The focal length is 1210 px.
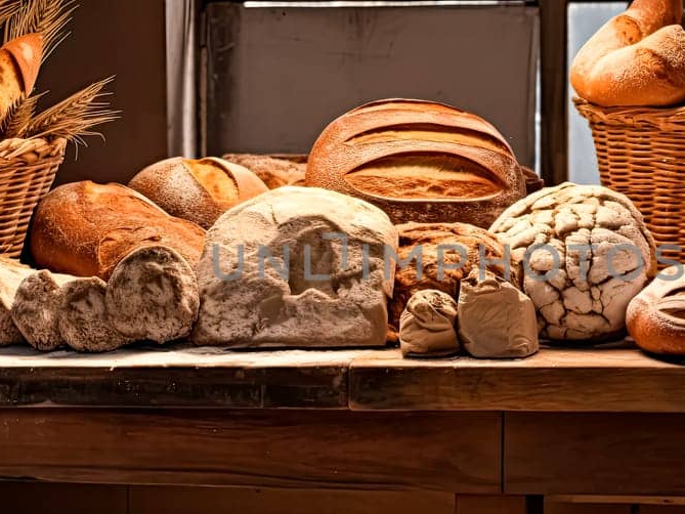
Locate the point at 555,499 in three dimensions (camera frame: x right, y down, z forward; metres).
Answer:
(0.43, 0.49, 2.44)

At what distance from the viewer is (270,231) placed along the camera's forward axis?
6.56 feet

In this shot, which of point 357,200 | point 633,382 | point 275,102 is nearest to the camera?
point 633,382

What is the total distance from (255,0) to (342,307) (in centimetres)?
130

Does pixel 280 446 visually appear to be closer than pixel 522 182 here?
Yes

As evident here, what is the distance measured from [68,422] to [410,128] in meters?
0.85

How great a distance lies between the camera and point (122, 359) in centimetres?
190

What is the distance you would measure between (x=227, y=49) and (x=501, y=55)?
674 millimetres

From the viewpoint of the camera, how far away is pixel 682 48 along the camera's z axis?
6.97 ft

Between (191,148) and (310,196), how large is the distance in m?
0.97

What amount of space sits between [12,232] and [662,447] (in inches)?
51.5

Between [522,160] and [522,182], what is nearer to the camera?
[522,182]

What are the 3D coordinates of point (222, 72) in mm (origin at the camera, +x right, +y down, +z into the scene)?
(-292, -454, 3002)

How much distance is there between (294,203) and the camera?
2.05 m

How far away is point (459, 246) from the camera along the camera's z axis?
201 centimetres

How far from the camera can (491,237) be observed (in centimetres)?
205

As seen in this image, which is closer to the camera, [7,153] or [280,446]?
[280,446]

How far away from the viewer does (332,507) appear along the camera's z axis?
8.56 ft

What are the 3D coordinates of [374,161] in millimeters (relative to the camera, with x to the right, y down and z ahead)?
(60, -179, 2257)

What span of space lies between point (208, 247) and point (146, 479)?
0.39 metres

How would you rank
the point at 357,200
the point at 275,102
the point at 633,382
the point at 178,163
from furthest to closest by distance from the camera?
the point at 275,102 → the point at 178,163 → the point at 357,200 → the point at 633,382

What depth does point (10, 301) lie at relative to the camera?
2.05 meters

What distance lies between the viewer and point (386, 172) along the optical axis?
2245 mm
